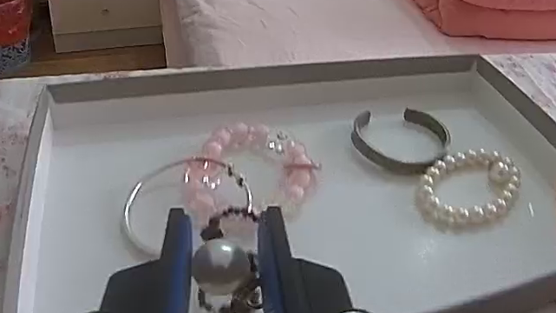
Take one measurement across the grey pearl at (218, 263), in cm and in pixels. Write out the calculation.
Actual span ≈ 1.3 cm
Endpoints: (203, 243), (238, 288)
Span in pixels = √((238 - 203)² + (288 - 243)²) = 57 px
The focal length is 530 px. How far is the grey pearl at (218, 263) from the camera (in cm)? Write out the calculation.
Depth = focal length × actual span / span in pixels = 530 × 1.3 / 57 = 12.1 cm
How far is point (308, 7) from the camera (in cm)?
130.5
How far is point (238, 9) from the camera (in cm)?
127.9
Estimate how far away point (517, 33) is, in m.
1.17
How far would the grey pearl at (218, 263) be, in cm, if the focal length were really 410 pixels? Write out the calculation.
Depth = focal length × actual span / span in pixels = 410 × 1.3 / 57 = 9.4 cm
